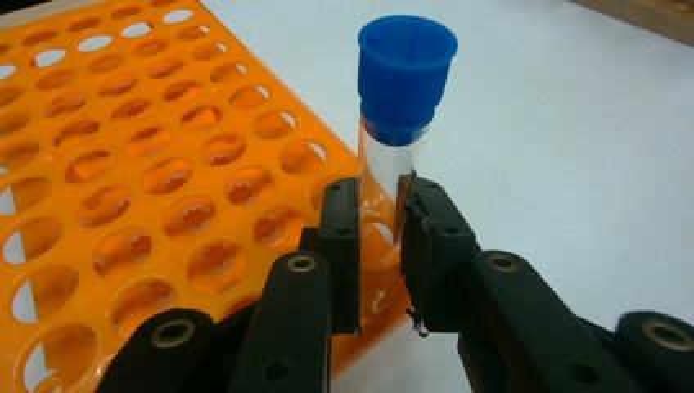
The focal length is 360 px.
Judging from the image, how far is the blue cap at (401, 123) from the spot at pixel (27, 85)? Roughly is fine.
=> Straight line: 20 centimeters.
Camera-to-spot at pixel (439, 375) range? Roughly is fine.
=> Around 13 centimeters.
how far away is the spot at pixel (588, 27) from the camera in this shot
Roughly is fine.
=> About 27 centimeters.
